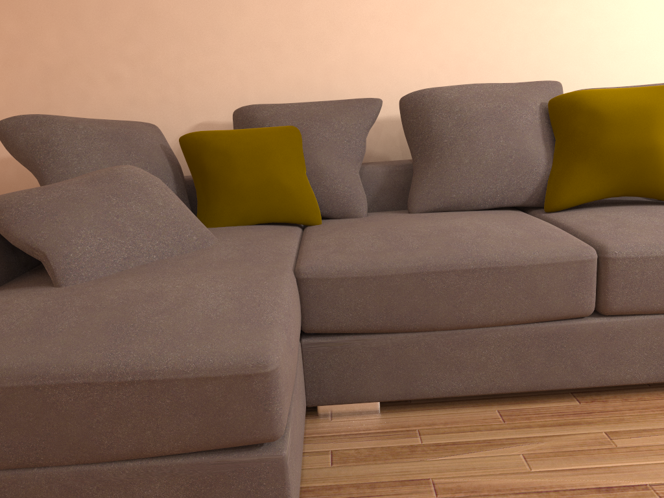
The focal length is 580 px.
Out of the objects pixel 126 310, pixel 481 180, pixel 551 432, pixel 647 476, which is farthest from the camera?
pixel 481 180

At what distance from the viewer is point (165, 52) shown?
3.08 meters

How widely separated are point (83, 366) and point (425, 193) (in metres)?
1.71

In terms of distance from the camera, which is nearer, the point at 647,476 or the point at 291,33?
the point at 647,476

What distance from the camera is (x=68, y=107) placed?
124 inches

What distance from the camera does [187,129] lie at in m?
3.17

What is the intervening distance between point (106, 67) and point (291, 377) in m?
2.39

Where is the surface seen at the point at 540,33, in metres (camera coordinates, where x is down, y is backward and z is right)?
(-1.15, -3.07, 1.11)

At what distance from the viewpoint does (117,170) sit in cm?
212

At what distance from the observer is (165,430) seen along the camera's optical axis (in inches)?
50.3

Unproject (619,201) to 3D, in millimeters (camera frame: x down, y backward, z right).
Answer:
(-203, -2455, 1228)

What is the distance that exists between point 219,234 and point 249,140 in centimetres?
51

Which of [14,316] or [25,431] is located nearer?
[25,431]

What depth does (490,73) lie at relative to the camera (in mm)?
3114

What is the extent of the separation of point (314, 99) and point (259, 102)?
0.30 metres

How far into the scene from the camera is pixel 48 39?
3058 mm

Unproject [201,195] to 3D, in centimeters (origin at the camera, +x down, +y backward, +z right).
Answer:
(-24, -257, -58)

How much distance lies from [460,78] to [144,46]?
170 cm

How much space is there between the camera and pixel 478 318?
74.7 inches

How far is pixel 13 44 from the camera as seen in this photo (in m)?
3.06

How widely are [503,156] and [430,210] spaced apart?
1.27ft

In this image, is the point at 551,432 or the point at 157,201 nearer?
the point at 551,432

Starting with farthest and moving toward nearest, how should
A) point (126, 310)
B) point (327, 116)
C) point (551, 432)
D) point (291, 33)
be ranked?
point (291, 33) > point (327, 116) > point (551, 432) > point (126, 310)
